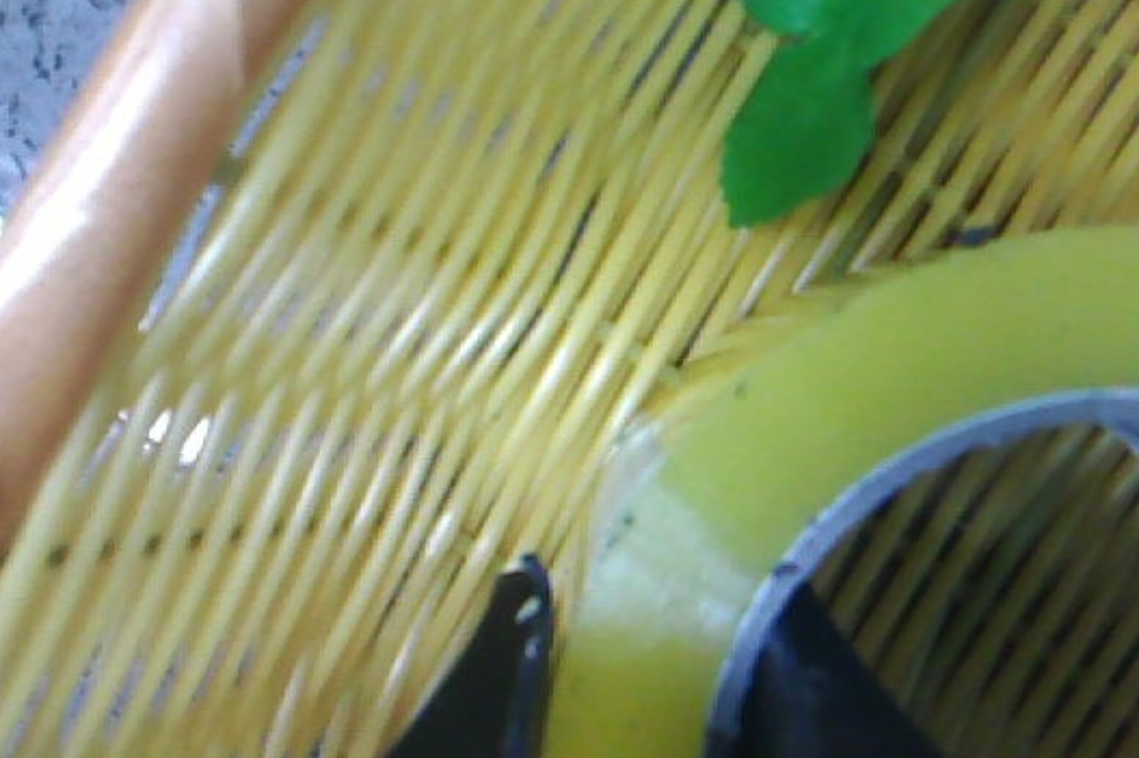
Width of the green leaf @ (802, 134) please.
1.7 centimeters
If I'm looking through this camera, how far away is the green leaf @ (802, 134)?
13.1 centimeters
What would the green leaf @ (802, 134) measure tip to tip?
2.5 centimeters
